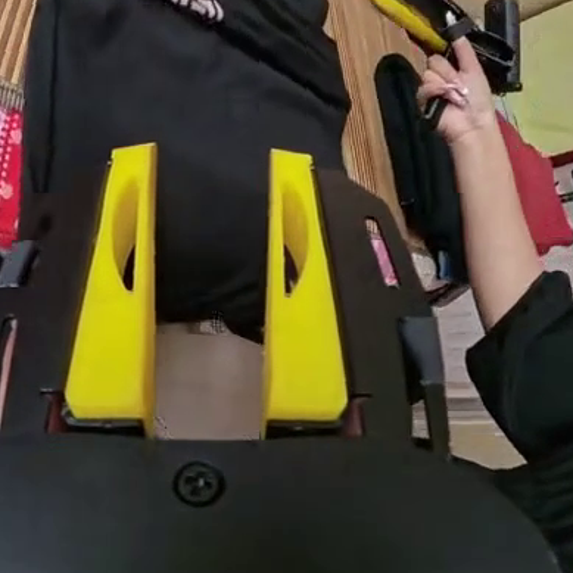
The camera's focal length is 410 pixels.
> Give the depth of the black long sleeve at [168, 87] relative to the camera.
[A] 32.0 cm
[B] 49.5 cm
[A] 32.0 cm
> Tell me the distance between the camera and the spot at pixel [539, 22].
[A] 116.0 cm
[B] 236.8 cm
[B] 236.8 cm
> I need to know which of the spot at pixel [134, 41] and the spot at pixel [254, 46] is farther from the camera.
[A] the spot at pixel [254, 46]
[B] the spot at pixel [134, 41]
[A] the spot at pixel [254, 46]
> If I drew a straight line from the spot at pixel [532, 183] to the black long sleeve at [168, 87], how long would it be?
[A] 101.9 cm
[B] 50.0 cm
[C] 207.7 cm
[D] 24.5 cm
[A] 101.9 cm
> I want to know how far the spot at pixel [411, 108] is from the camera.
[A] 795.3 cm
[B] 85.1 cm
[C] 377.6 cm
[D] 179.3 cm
[B] 85.1 cm
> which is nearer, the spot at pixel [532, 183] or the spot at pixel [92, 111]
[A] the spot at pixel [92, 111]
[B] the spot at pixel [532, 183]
[A] the spot at pixel [92, 111]
